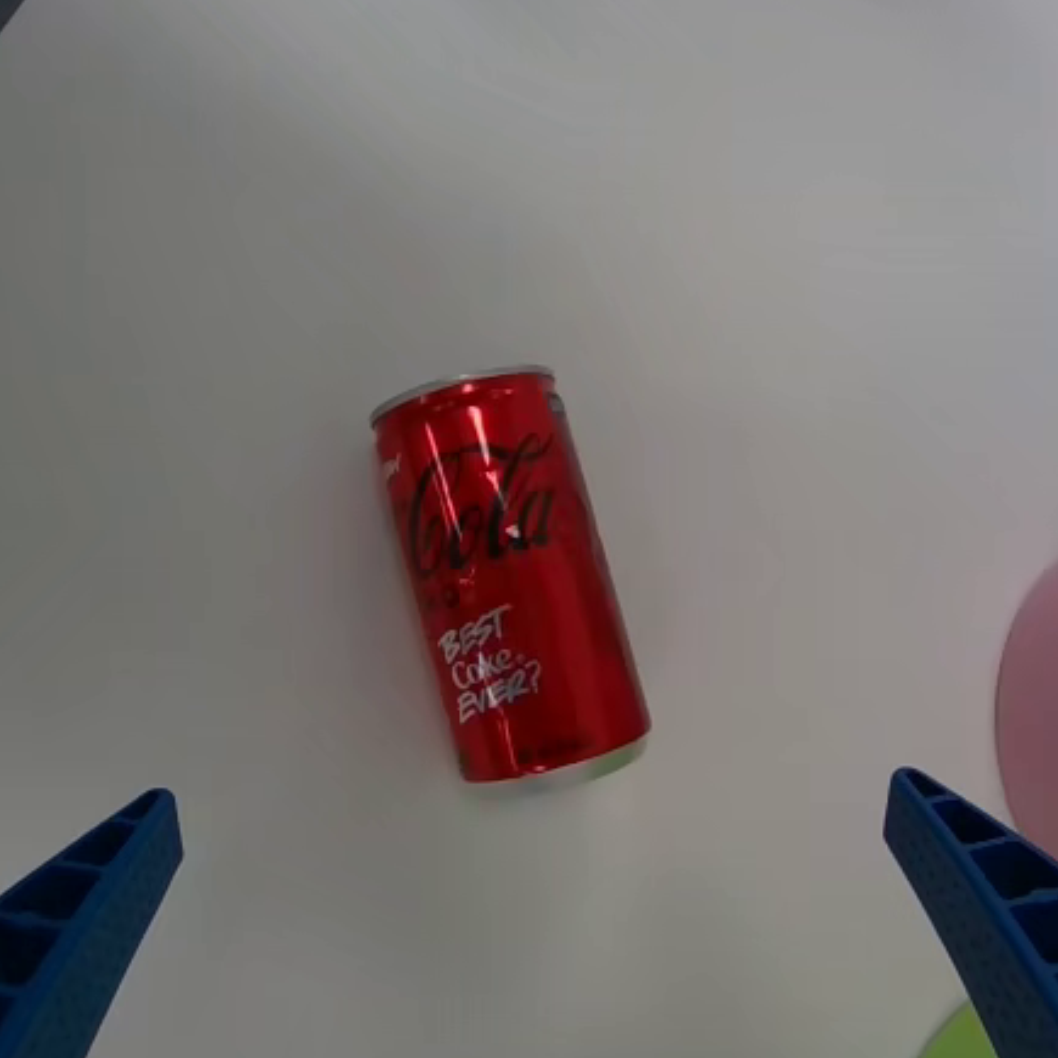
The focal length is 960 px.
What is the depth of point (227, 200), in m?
0.273
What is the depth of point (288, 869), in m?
0.252
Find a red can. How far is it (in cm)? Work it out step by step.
Position in the image: (526, 640)
Opposite edges: (419, 605), (604, 554)
Apparent span = sqrt((604 - 419)^2 + (605 - 554)^2) = 192 px
True span ≈ 4.9 cm
Depth = focal length * true span / apparent span = 960 * 4.9 / 192 = 24.5 cm
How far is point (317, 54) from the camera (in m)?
0.290
